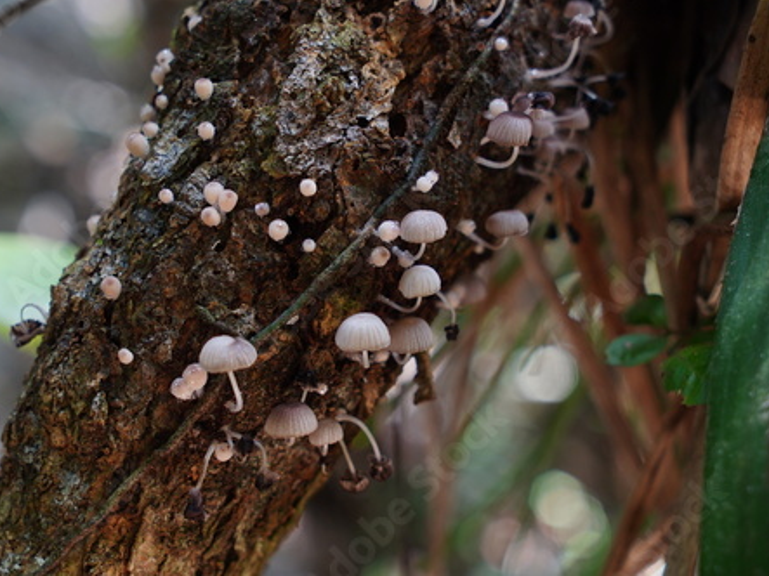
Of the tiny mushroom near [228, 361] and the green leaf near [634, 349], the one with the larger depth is the green leaf.
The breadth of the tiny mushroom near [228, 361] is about 1.1 centimeters.
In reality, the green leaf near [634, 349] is 0.8 centimeters wide.
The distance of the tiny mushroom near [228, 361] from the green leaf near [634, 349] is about 11.7 centimeters.
